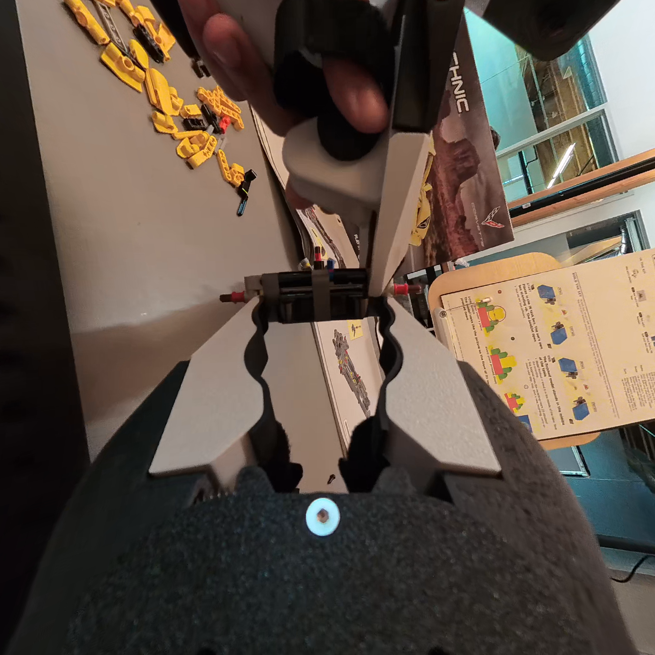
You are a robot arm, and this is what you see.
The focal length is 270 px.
(1) Work out which of pixel (609, 36) and pixel (560, 325) is closer to the camera.
Solution: pixel (560, 325)
(2) From where this photo was taken, how far away is pixel (301, 139)? Use millimetres.
Solution: 116
(3) camera to pixel (409, 360) distance pls
Use millimetres.
Solution: 92
(4) What's the distance to pixel (118, 26) from the camera position? Use millimetres.
Solution: 217
